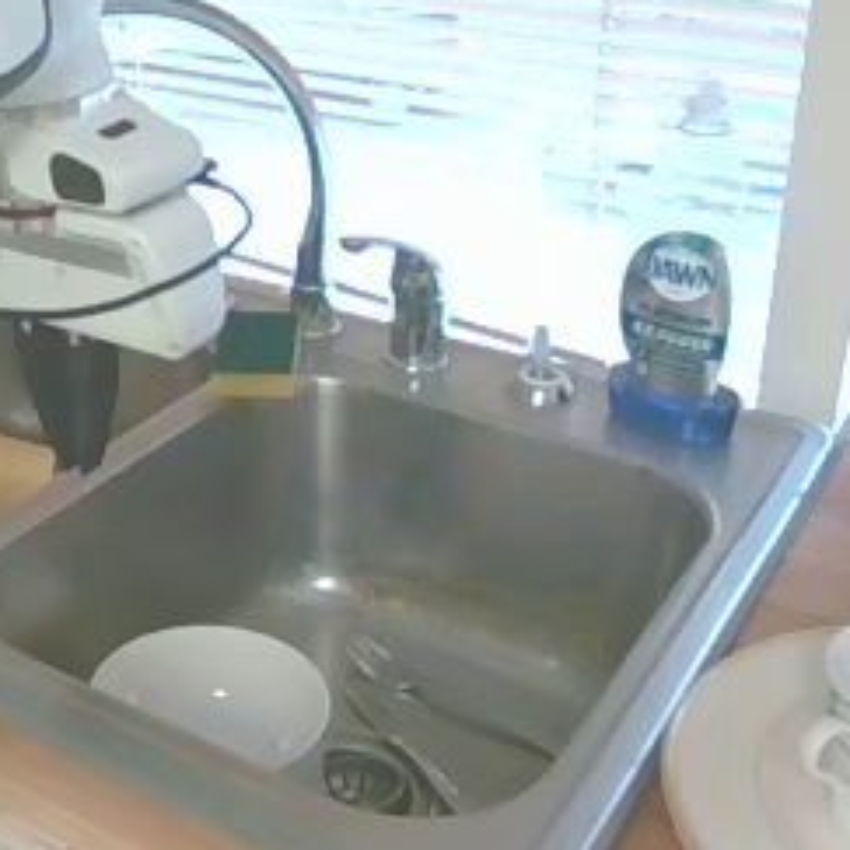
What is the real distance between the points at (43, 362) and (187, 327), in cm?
11.8
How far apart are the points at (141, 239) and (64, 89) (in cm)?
8.0
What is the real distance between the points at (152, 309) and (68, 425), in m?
0.139
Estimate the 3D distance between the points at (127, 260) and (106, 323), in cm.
4.3
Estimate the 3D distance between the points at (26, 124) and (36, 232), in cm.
7.1
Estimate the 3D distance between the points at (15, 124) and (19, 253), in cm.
8.7
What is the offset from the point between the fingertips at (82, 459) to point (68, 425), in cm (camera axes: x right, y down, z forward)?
-0.7, -2.0, -0.5
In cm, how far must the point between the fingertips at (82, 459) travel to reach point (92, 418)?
4.5
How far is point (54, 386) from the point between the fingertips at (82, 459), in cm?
4.9
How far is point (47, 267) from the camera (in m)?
0.704
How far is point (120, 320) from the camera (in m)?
0.685
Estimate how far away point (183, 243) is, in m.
0.659
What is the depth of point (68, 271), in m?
0.695
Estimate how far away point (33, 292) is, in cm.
71.9
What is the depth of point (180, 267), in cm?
65.8
